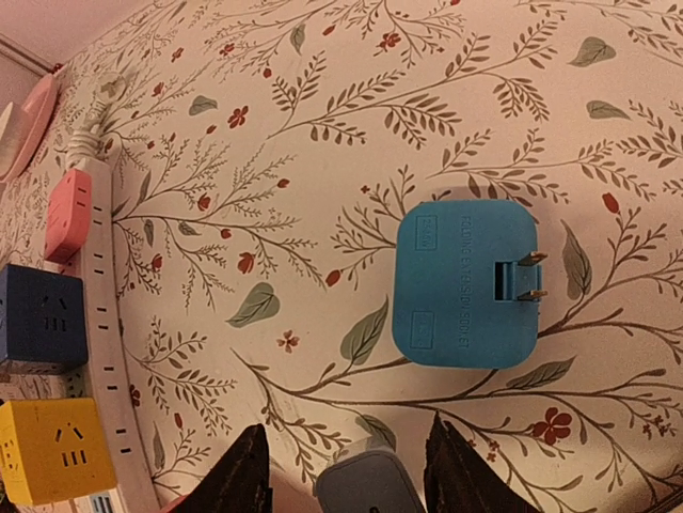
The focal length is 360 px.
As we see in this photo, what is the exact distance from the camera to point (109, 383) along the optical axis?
0.193m

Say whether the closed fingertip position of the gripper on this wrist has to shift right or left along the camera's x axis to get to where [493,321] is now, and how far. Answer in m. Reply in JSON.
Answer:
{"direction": "right", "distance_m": 0.053}

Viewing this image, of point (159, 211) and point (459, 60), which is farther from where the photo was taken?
point (159, 211)

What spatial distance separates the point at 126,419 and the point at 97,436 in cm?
2.7

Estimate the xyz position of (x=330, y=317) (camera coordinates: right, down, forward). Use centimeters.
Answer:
(-0.6, 2.9, 16.5)

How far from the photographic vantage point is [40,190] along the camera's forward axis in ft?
1.169

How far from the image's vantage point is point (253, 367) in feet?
0.573

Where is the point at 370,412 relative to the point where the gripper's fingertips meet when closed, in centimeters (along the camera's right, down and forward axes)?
(1.1, 1.6, 5.5)

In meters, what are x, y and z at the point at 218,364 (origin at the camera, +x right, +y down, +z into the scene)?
(-0.068, 0.060, 0.183)

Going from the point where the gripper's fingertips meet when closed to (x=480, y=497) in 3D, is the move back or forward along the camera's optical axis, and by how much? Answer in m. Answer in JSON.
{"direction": "back", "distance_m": 0.038}

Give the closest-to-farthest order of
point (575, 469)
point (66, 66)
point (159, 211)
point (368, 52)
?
point (575, 469) < point (368, 52) < point (159, 211) < point (66, 66)

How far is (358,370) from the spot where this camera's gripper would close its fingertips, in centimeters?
6.1

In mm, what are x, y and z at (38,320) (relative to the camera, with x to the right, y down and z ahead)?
(-181, 39, 162)

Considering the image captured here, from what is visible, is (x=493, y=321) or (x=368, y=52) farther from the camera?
(x=368, y=52)

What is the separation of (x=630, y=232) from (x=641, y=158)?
1.47 inches

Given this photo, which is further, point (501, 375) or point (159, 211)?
point (159, 211)

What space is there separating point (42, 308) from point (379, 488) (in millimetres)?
211

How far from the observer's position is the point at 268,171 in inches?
7.82

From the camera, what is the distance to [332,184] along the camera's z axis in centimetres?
18.1

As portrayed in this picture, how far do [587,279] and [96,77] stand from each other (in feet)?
1.768

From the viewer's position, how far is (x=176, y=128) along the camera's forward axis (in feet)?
0.807

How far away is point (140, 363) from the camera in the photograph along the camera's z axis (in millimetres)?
208

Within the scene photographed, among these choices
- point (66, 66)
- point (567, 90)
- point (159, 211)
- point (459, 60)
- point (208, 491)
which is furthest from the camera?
point (66, 66)

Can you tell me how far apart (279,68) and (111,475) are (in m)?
0.278

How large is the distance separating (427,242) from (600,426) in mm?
106

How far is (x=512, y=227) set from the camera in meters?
0.127

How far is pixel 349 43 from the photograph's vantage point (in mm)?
200
